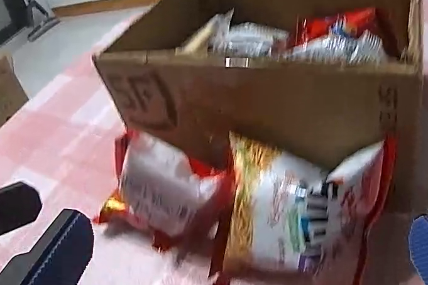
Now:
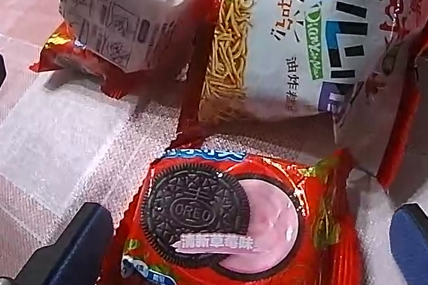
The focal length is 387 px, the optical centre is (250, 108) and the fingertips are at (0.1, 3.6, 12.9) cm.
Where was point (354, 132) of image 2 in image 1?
[327, 279]
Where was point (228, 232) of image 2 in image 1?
out of view
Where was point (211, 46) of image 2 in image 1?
[229, 225]
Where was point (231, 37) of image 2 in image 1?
[242, 223]
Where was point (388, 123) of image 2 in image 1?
[352, 271]
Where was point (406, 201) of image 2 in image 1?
out of view
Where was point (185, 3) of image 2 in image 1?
[211, 198]
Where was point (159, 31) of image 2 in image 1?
[194, 214]
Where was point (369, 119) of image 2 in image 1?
[337, 270]
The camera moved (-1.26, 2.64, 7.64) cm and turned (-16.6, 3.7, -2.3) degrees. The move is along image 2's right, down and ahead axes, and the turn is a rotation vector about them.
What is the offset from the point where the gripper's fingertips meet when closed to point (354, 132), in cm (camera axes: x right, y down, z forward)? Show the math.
Match in image 1: (327, 279)
Lens distortion: large, but it mostly cancels out here
With the camera's turn undone = (327, 279) rotated by (16.6, -3.7, 2.3) degrees = (292, 158)
Shift in x = 292 - 354 = -62 px
Pixels from centre = 292 - 250 = 42 px
Depth = (focal length * move right - pixels from centre * move ahead) / shift = (387 * (-1.26) - 42 * 7.64) / (-62) = (-487.62 - 320.88) / (-62) = -808.5 / (-62) = 13.0 cm
Right of the camera = (x - centre x) * depth / focal length = (354 - 250) * 13.0 / 387 = 3.5 cm
Down from the camera = (y - centre y) * depth / focal length = (132 - 108) * 13.0 / 387 = 0.8 cm
From the fingertips = (right, down, depth) - fingertips = (3.5, 0.8, 13.0) - (0.1, 3.6, 12.9) = (3.4, -2.8, 0.1) cm
Between the fingers? no
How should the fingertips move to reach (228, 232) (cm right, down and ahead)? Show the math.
Match in image 1: out of view, so can't triangulate
Estimated depth ≈ 11.4 cm
Right of the camera ≈ -0.7 cm
Down from the camera ≈ 3.8 cm
From the fingertips = (right, down, depth) - fingertips = (-0.7, 3.8, 11.4) - (0.1, 3.6, 12.9) = (-0.8, 0.2, -1.5) cm
Between the fingers? yes
